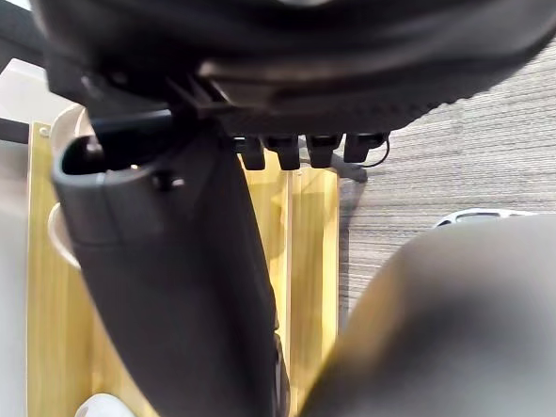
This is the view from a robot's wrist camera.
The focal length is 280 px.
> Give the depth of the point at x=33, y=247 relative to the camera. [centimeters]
34.0 cm
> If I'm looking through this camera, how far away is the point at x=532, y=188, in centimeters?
43.8 cm
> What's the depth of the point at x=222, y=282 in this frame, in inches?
2.3 in
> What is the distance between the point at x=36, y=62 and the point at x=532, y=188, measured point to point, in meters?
0.618 m
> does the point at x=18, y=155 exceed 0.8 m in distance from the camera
nope
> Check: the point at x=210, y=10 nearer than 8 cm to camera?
yep
